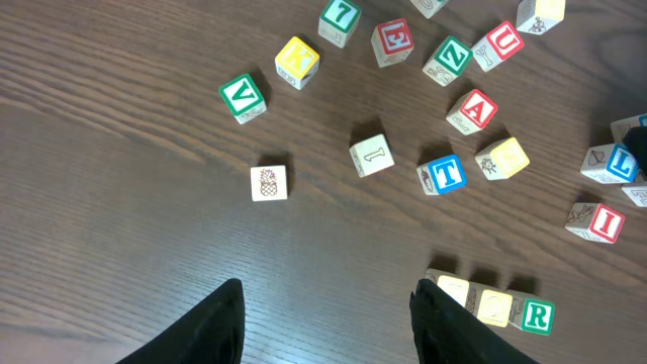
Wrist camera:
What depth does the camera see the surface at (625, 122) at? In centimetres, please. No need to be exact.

roughly 34 centimetres

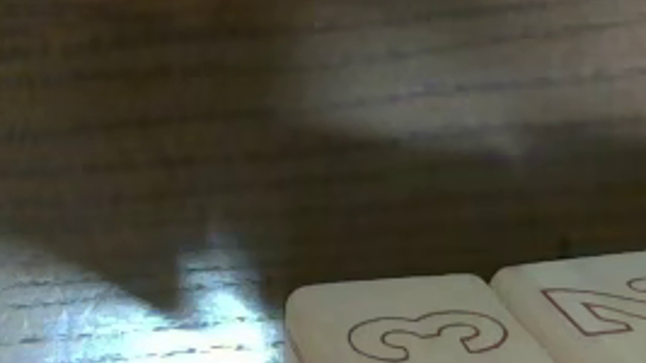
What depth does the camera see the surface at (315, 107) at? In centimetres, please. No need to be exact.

roughly 10 centimetres

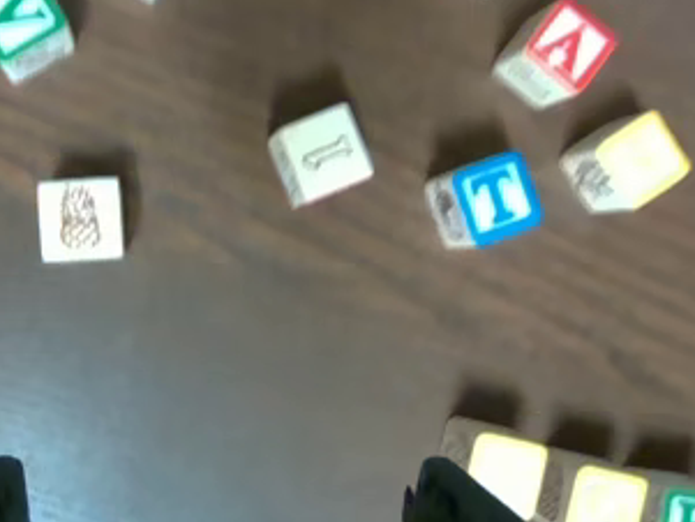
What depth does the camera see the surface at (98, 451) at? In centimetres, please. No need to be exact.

roughly 30 centimetres

